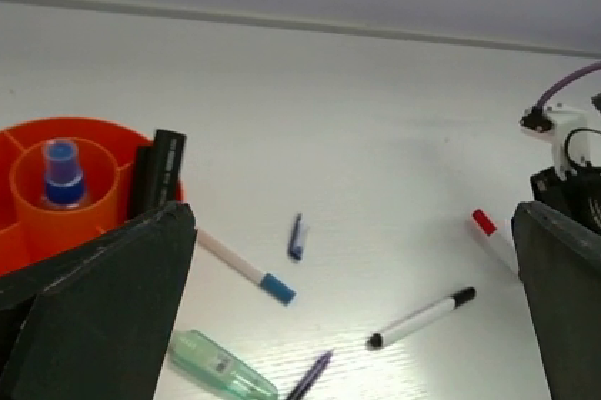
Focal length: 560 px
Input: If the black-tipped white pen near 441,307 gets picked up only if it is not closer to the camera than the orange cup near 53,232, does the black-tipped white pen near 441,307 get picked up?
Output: Yes
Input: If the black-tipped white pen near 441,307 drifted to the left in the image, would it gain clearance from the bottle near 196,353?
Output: No
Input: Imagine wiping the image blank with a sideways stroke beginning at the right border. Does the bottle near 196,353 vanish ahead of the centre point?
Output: No
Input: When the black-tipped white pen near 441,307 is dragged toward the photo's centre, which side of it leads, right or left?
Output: Left
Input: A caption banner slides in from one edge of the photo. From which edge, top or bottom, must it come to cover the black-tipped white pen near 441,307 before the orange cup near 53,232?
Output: Bottom
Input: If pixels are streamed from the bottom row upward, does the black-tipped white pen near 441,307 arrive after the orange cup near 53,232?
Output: No
